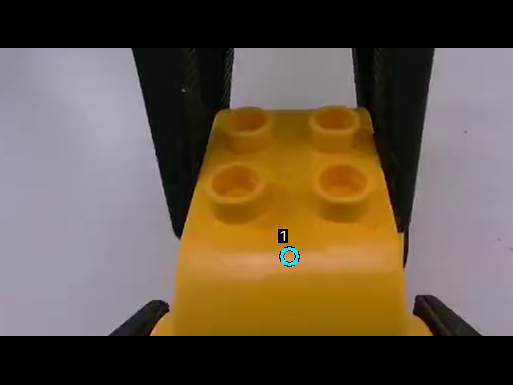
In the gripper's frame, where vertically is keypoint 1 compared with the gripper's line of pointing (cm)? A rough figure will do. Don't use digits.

Four centimetres up.

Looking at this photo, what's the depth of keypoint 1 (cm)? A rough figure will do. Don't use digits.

Six centimetres.

